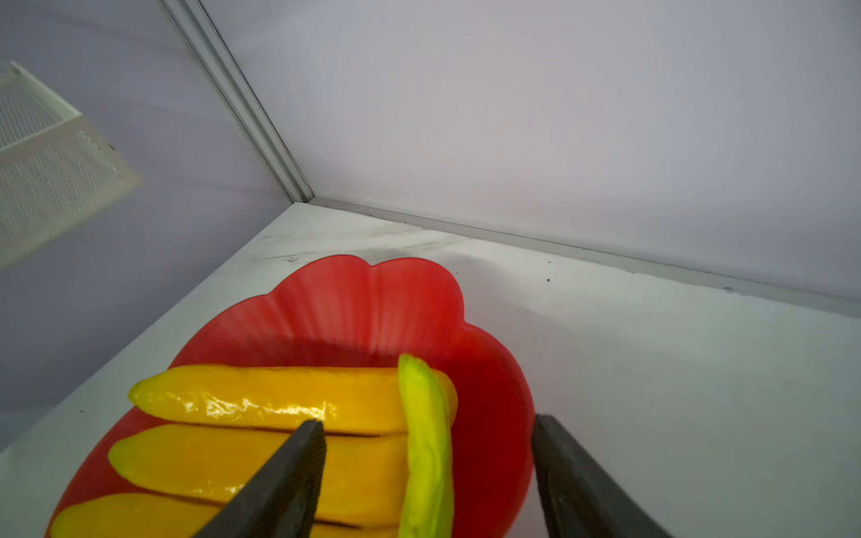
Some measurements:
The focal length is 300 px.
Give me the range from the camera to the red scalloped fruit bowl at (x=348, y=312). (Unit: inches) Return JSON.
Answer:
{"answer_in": 9.0}
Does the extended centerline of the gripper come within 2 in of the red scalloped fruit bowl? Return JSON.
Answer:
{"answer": false}
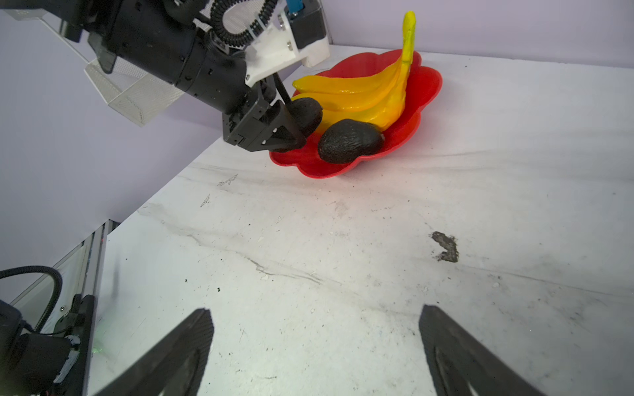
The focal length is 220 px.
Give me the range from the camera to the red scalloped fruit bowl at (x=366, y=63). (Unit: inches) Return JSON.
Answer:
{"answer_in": 15.0}
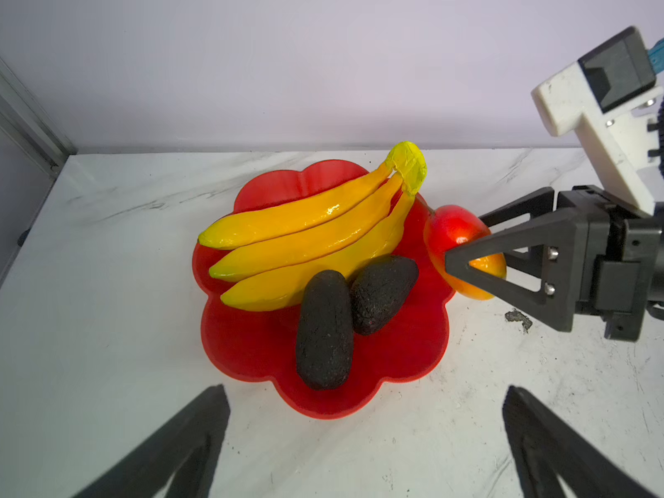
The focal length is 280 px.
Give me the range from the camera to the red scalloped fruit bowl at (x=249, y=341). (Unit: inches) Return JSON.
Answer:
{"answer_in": 9.6}
